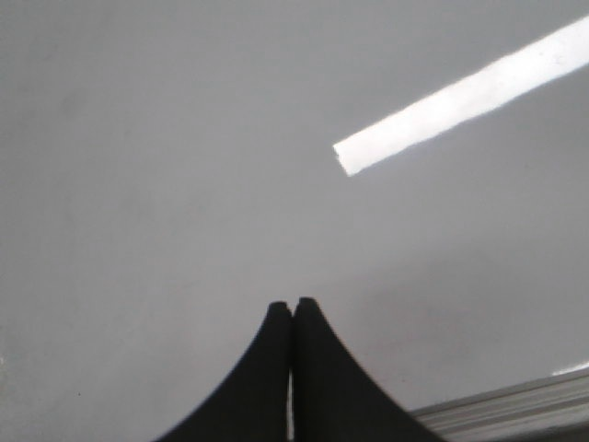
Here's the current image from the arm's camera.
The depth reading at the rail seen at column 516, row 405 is 7.1 inches.
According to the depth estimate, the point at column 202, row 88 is 11.3 inches from the camera.
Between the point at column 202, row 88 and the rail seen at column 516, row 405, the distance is 9.4 inches.
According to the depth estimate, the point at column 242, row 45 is 11.0 inches from the camera.
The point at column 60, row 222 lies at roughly 12.4 inches from the camera.
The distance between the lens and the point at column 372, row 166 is 9.0 inches.
